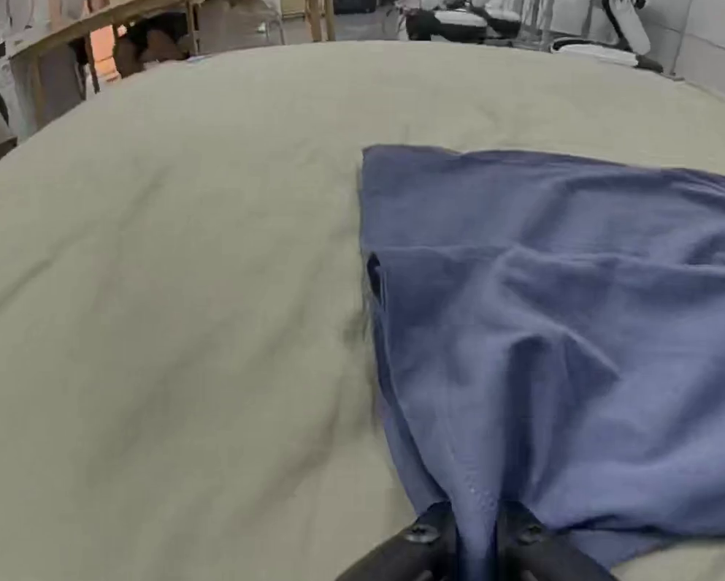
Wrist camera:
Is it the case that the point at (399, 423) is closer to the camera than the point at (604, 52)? yes
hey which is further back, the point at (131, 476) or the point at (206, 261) the point at (206, 261)
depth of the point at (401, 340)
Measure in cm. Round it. 16 cm
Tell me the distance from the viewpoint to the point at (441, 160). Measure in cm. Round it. 28 cm
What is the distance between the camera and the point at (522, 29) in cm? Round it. 390 cm
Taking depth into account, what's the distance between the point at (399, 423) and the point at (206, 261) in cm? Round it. 15 cm
